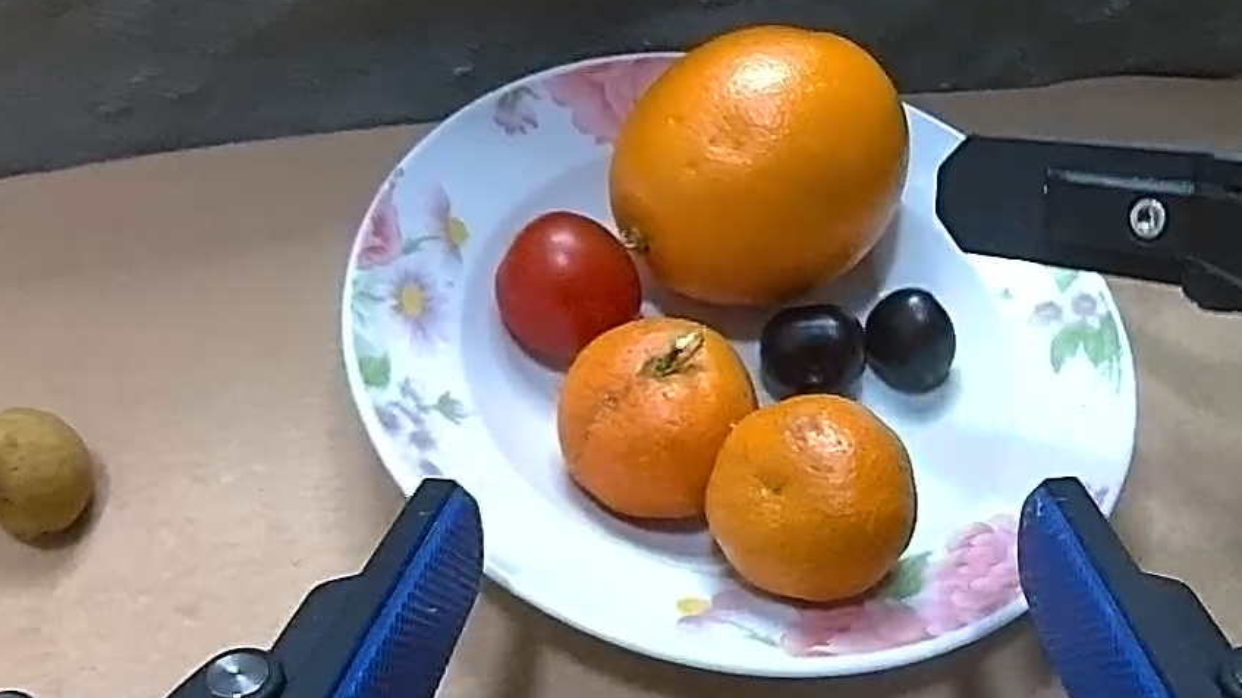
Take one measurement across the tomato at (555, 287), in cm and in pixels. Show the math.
Real size ≈ 3.2 cm
Opposite edges: (504, 322), (622, 243)
Size in pixels = √((622 − 504)² + (322 − 243)²) = 142 px
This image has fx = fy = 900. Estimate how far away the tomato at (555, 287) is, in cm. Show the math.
Distance from the camera = focal length × real size ÷ size in pixels = 900 × 3.2 ÷ 142 = 20.3 cm
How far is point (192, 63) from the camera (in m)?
0.214
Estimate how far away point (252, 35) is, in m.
0.218
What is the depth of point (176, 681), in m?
0.132
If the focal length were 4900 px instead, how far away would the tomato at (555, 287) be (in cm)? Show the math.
Distance from the camera = focal length × real size ÷ size in pixels = 4900 × 3.2 ÷ 142 = 110.4 cm
